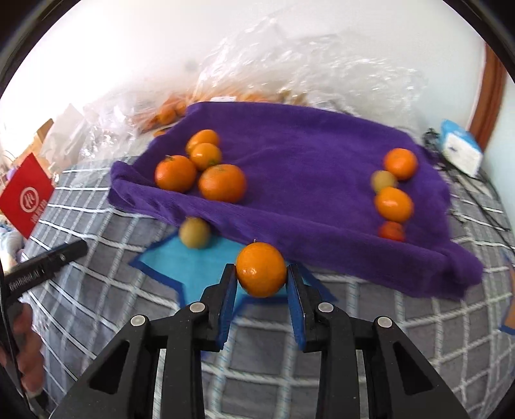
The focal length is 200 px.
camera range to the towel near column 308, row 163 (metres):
0.206
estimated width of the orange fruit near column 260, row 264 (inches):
1.1
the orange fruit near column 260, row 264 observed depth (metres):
0.106
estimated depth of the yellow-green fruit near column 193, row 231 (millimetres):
146
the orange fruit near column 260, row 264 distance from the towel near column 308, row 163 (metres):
0.141
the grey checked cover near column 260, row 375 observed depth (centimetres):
9.7
